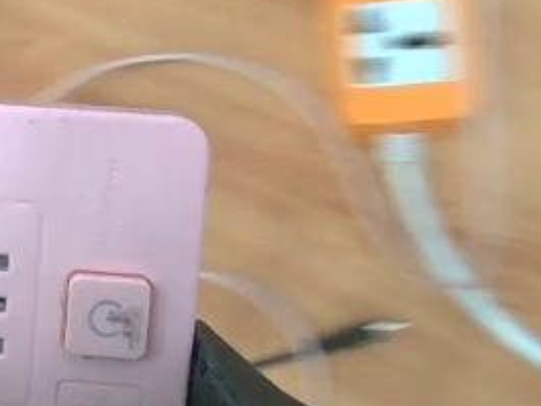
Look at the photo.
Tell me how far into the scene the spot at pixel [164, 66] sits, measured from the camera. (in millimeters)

Approximately 383 mm.

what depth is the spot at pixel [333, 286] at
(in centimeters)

Its depth is about 36.6 cm.

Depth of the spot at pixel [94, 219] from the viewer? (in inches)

About 4.8 in from the camera.

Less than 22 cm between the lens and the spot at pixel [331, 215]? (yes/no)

no

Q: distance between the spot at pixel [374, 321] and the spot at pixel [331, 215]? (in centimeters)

Approximately 4.5 cm.

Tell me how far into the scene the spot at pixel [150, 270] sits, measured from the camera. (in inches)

4.9 in from the camera.

